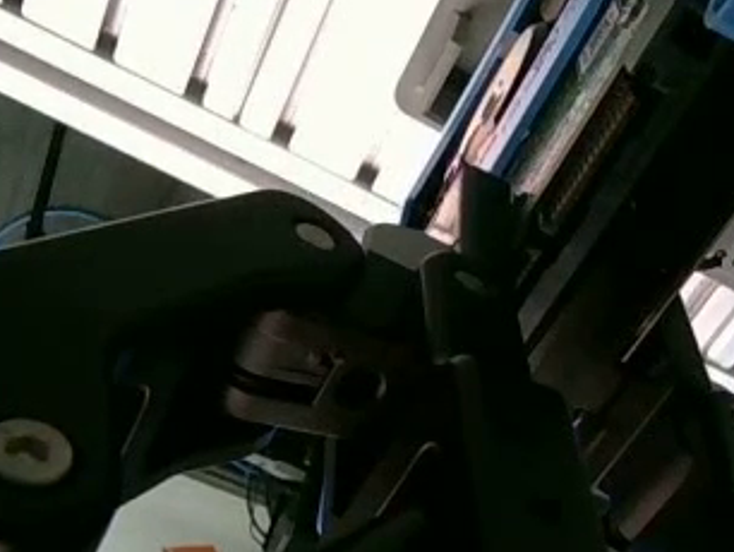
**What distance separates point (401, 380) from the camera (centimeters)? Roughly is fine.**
11

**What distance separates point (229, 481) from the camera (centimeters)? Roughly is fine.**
141

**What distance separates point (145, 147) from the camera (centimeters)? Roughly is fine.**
43

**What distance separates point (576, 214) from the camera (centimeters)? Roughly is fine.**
13

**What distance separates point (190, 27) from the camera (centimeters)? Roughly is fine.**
40

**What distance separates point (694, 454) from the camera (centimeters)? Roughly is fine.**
12

